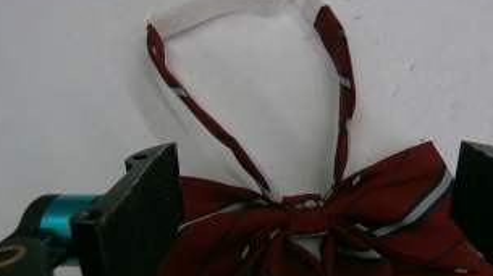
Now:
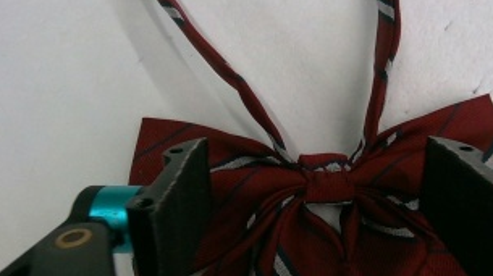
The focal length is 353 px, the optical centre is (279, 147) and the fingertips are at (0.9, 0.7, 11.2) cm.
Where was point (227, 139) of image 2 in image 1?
[222, 188]
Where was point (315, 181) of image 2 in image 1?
[295, 215]
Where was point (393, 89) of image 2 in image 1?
[356, 142]
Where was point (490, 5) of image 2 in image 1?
[426, 75]
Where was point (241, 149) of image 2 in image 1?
[235, 196]
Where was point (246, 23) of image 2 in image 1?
[236, 97]
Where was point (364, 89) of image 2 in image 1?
[332, 143]
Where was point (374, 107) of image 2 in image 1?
[339, 155]
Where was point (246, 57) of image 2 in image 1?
[237, 123]
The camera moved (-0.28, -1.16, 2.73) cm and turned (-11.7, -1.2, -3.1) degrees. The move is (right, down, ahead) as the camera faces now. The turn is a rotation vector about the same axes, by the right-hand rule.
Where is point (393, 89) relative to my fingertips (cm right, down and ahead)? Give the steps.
In image 1: (356, 142)
Lens distortion: small
With the camera's turn undone = (356, 142) rotated by (11.7, 1.2, 3.1) degrees = (368, 73)
Parallax in x = 368 - 393 = -25 px
Pixels from centre = 368 - 279 = 89 px
Depth = (focal length · move right - pixels from centre · move ahead) / parallax = (353 · (-0.28) - 89 · 2.73) / (-25) = (-98.84 - 242.97) / (-25) = -341.81 / (-25) = 13.7 cm
Right of the camera = (x - centre x) · depth / focal length = (393 - 279) · 13.7 / 353 = 4.4 cm
Down from the camera = (y - centre y) · depth / focal length = (89 - 147) · 13.7 / 353 = -2.3 cm
Offset = (right, down, depth) - fingertips = (4.4, -2.3, 13.7) - (0.9, 0.7, 11.2) = (3.5, -3.0, 2.5) cm
Is that point where the fingertips would close? no
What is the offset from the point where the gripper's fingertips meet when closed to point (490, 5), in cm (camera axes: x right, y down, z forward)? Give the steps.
In image 1: (426, 75)
Lens distortion: small
With the camera's turn undone = (426, 75) rotated by (11.7, 1.2, 3.1) degrees = (451, 4)
Parallax in x = 451 - 490 = -39 px
Pixels from centre = 451 - 279 = 172 px
Depth = (focal length · move right - pixels from centre · move ahead) / parallax = (353 · (-0.28) - 172 · 2.73) / (-39) = (-98.84 - 469.56) / (-39) = -568.4 / (-39) = 14.6 cm
Right of the camera = (x - centre x) · depth / focal length = (490 - 279) · 14.6 / 353 = 8.7 cm
Down from the camera = (y - centre y) · depth / focal length = (5 - 147) · 14.6 / 353 = -5.9 cm
Offset = (right, down, depth) - fingertips = (8.7, -5.9, 14.6) - (0.9, 0.7, 11.2) = (7.8, -6.6, 3.4) cm
Is that point where the fingertips would close? no
